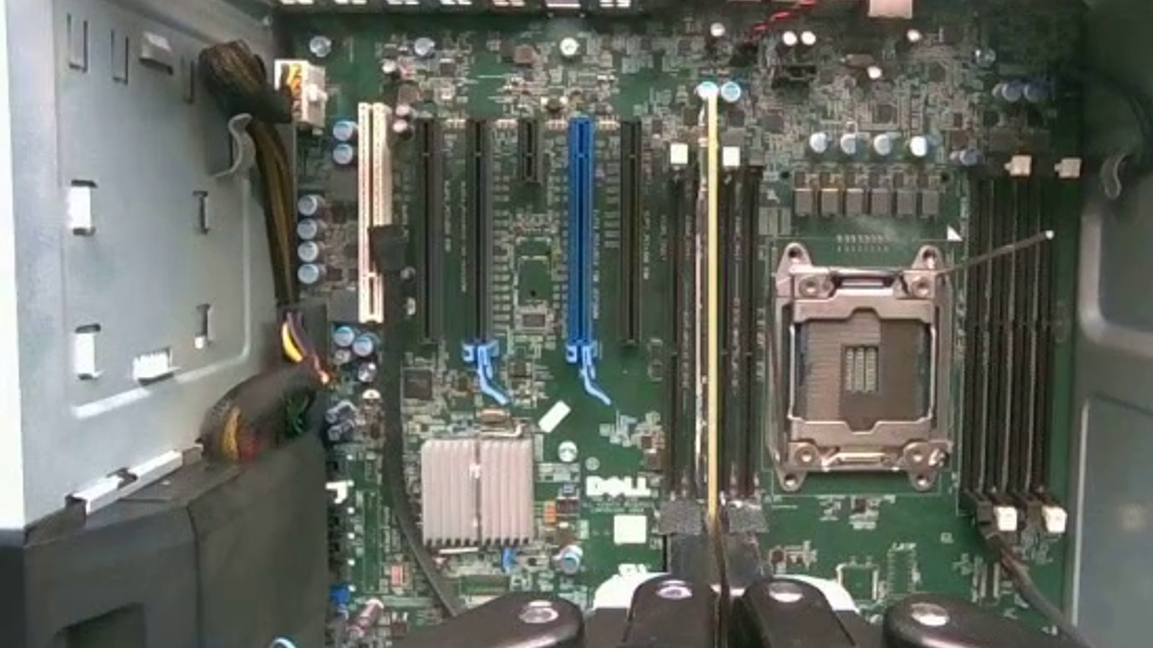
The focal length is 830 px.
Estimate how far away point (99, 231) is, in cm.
22.2
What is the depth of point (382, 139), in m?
0.322
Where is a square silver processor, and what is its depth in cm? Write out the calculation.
Position in the image: (862, 359)
Edges: (859, 269), (859, 470)
Span in pixels = 470 - 269 = 201 px
Physical span ≈ 8.3 cm
Distance from the camera = focal length * physical span / span in pixels = 830 * 8.3 / 201 = 34.3 cm
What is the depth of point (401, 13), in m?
0.331
